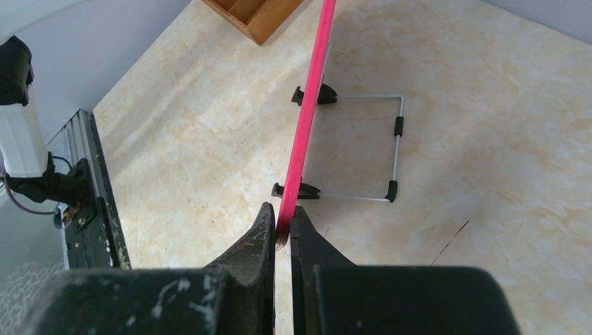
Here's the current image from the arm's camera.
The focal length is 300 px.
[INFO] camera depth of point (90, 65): 807 millimetres
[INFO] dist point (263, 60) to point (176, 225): 345 millimetres
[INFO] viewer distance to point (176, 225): 533 millimetres
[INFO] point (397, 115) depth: 410 millimetres
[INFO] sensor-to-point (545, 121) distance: 326 millimetres
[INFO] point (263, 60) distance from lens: 575 millimetres
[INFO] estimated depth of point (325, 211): 411 millimetres
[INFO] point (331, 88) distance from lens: 481 millimetres
